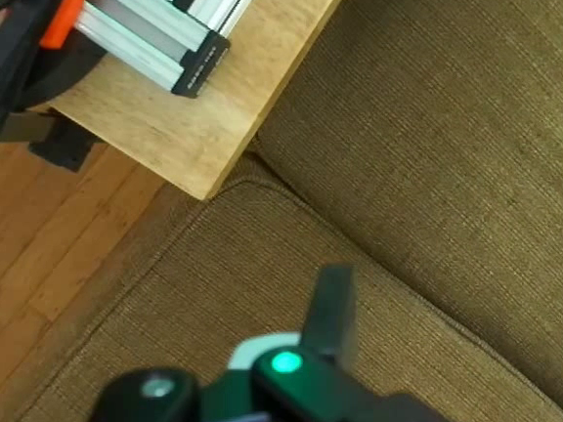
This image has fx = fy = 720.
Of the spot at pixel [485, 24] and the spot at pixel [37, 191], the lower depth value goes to the spot at pixel [485, 24].
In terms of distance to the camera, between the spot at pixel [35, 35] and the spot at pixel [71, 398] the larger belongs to the spot at pixel [71, 398].
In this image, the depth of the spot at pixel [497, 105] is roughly 62.2 cm.
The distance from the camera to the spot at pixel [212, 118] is 40.2 cm.
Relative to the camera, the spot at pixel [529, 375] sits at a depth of 67.2 cm.
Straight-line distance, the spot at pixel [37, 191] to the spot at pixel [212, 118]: 71.6 cm.
